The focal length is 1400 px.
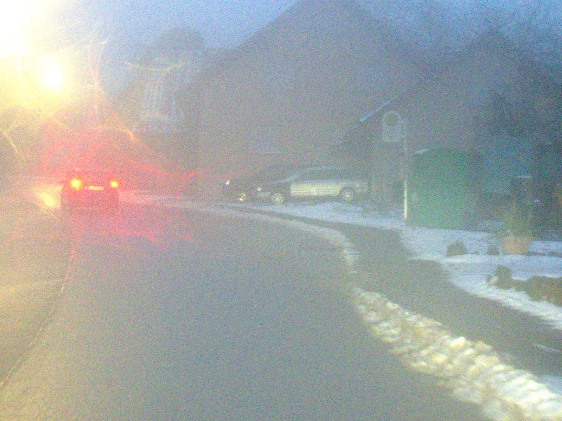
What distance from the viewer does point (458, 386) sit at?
405 inches

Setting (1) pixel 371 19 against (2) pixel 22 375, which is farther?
(1) pixel 371 19

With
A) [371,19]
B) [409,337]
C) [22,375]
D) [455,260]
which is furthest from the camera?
[371,19]

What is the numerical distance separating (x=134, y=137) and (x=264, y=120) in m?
13.7

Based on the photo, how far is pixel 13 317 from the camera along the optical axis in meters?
15.1

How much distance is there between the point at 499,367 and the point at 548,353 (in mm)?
1857

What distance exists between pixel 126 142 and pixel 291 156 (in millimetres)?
14492

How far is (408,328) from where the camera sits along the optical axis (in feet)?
44.0

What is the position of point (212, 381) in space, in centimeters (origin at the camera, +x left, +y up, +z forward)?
(51, -127, 1041)

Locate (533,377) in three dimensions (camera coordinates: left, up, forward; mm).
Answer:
(-1716, -1134, 9551)

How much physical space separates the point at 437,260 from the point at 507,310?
26.3 feet

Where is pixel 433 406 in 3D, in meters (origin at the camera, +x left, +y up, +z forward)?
(-1.02, -1.31, 9.40)

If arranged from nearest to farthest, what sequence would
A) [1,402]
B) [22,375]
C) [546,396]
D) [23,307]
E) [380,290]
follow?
1. [546,396]
2. [1,402]
3. [22,375]
4. [23,307]
5. [380,290]

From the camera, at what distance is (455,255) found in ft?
77.4

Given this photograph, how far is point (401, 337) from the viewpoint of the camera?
13.2 meters

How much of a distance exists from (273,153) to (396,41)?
23.0ft

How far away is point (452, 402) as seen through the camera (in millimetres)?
9629

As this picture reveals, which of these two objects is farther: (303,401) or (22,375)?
(22,375)

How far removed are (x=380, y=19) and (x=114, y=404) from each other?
50846 millimetres

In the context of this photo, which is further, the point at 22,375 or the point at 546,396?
the point at 22,375

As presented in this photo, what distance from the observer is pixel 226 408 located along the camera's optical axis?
966cm

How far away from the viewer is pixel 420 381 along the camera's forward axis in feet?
35.6

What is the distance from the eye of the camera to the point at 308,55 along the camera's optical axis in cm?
5942
